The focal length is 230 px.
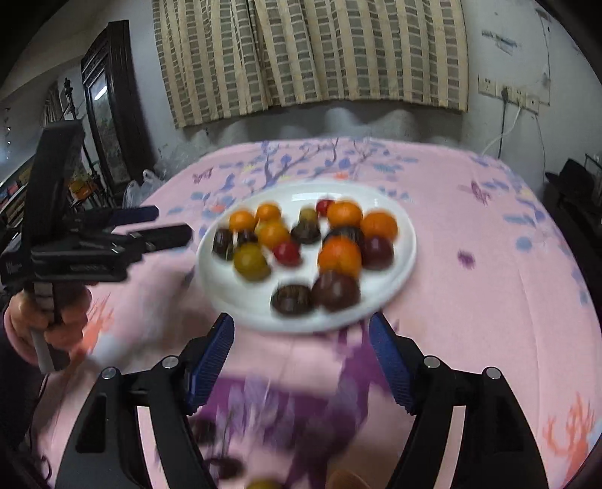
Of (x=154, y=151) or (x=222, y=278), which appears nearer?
(x=222, y=278)

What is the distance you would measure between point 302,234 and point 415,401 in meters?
0.227

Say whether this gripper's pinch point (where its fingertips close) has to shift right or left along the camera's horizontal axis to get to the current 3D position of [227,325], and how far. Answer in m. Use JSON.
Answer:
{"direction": "left", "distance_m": 0.038}

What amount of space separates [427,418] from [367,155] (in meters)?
0.493

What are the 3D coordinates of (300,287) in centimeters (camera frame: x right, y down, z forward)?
(-0.1, 2.7, 20.4)

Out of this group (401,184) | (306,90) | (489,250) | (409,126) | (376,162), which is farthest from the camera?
(409,126)

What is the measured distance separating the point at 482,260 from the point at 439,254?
6.0cm

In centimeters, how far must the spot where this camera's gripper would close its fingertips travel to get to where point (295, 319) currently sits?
6.5

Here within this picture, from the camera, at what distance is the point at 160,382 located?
0.060m

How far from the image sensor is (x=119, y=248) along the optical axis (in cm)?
10.6

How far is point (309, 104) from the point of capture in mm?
858

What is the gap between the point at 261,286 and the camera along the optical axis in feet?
0.802

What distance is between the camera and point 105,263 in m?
0.104

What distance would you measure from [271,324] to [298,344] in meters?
0.036

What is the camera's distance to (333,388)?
6.28 inches

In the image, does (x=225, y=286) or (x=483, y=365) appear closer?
(x=483, y=365)

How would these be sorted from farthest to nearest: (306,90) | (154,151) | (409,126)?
(154,151) > (409,126) > (306,90)

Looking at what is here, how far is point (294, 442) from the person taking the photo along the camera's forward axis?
0.430 ft

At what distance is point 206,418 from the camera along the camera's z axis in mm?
149

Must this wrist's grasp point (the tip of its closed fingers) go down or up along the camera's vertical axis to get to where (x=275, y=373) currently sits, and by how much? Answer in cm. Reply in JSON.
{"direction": "down", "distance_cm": 6.1}

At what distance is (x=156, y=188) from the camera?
1059 mm

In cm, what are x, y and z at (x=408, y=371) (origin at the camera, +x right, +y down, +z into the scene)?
(3.8, 4.2, 7.0)

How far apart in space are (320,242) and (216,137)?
1.146 metres

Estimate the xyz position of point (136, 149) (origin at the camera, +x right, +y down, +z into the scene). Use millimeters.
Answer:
(-1112, -716, 1129)

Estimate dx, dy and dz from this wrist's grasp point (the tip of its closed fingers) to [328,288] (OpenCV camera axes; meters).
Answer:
(0.019, -0.011, 0.052)

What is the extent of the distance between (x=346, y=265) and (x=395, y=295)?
61 millimetres

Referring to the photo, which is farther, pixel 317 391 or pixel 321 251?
pixel 321 251
